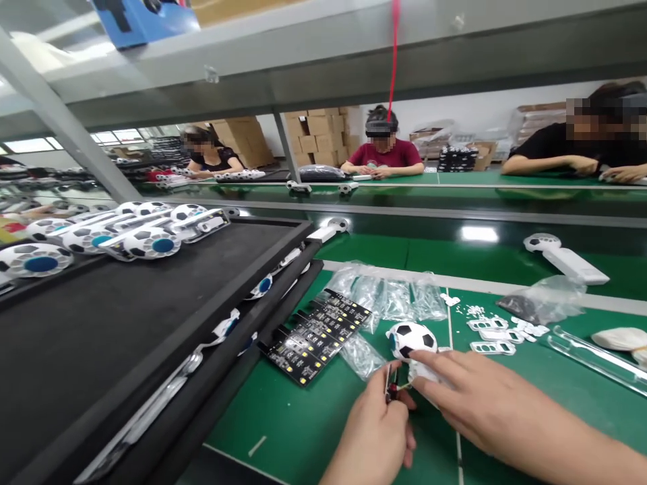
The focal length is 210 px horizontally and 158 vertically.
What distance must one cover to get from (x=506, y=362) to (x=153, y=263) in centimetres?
55.0

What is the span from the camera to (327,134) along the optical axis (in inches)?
170.68

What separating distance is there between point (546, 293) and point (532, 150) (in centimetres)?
130.6

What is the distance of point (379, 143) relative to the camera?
1230 millimetres

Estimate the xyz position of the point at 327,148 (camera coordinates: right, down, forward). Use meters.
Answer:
(0.098, -2.605, 4.391)

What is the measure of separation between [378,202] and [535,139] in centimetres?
98.6

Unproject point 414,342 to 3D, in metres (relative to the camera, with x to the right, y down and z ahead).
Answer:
(0.116, 0.169, 0.263)

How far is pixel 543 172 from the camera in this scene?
0.99 meters

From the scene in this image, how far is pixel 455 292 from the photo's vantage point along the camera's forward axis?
386mm

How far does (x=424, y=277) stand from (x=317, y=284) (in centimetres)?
22.6

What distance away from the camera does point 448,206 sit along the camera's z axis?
154.8 cm

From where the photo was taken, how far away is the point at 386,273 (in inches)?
17.49

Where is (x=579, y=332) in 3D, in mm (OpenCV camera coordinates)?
(412, 194, 302)

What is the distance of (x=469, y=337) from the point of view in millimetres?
308

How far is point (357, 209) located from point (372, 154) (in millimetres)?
503

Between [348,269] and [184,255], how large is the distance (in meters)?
0.30

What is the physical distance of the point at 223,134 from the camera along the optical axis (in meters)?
5.20

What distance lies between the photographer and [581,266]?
0.36 m
